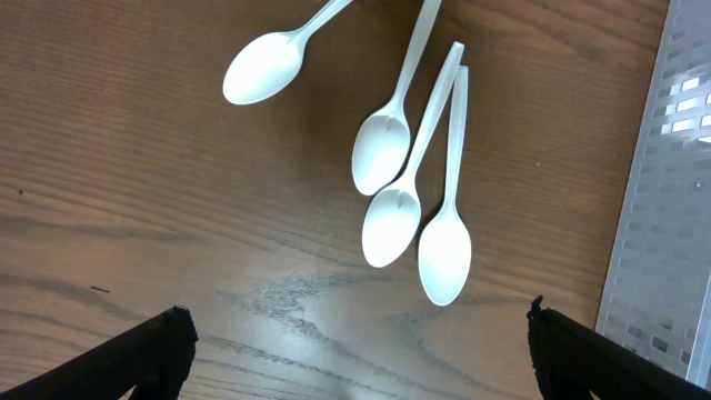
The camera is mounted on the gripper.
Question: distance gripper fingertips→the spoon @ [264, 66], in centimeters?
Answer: 20.1

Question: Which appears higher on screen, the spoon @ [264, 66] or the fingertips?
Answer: the spoon @ [264, 66]

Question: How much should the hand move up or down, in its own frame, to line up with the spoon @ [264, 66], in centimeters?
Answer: up 4.7

